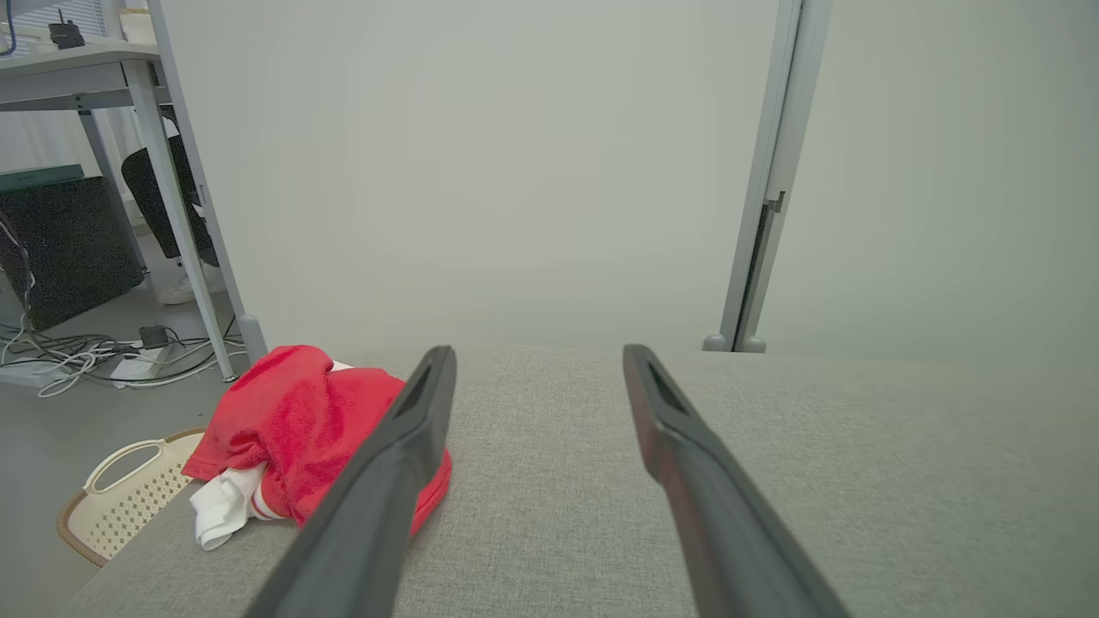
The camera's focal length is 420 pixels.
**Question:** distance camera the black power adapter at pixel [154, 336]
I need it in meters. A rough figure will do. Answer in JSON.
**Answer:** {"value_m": 1.22}

